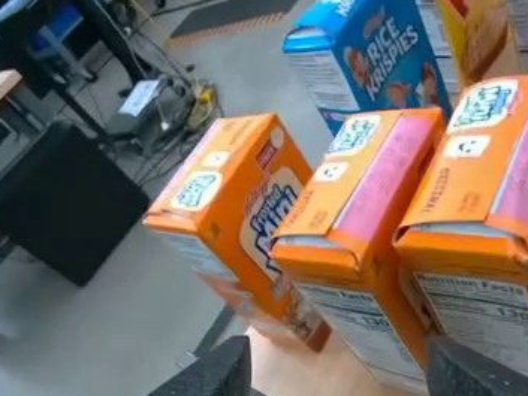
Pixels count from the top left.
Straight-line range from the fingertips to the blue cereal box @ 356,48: 8.2 inches.
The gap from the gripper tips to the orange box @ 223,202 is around 4.9 inches.
